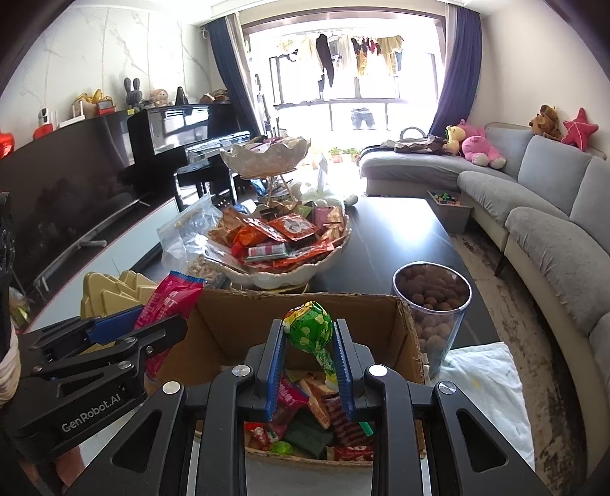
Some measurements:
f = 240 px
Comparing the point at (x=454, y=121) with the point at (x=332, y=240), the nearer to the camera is the point at (x=332, y=240).
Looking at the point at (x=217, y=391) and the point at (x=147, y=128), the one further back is the point at (x=147, y=128).
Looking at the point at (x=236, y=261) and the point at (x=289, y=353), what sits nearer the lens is the point at (x=289, y=353).
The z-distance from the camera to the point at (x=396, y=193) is 1.61 m.
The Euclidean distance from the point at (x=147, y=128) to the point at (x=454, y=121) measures 2.77 m.
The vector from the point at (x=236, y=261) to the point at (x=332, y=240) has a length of 0.19 m.
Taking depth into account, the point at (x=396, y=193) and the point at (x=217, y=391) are 1.78 m apart.
